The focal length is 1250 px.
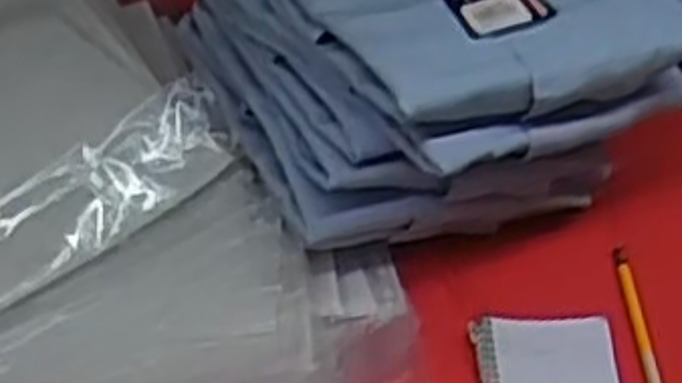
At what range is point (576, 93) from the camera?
2.412 feet

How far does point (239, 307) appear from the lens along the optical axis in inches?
29.65

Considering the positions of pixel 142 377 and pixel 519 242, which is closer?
pixel 142 377

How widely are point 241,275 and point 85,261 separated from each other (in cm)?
10.1

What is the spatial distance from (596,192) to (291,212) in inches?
8.47

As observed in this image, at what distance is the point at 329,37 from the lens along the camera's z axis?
771 millimetres

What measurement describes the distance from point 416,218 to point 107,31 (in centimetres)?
31.2

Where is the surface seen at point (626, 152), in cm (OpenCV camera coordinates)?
(19.6, -2.7, 86.3)

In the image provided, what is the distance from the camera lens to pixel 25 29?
95.4 centimetres

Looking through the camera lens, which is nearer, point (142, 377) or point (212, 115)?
point (142, 377)

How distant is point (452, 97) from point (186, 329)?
20.9 cm

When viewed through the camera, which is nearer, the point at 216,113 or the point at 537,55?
the point at 537,55

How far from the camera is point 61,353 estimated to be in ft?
2.421

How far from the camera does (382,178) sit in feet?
2.519

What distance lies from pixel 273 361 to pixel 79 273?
0.460ft

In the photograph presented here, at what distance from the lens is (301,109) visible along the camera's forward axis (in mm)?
789

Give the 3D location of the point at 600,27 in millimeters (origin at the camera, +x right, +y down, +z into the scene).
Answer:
(154, -97, 749)

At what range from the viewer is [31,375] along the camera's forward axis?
73.0 centimetres

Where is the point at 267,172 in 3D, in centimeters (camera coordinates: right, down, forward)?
(-4.8, -1.2, 82.2)

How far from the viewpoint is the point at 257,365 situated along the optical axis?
0.728 m

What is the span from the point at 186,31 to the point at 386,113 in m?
0.287
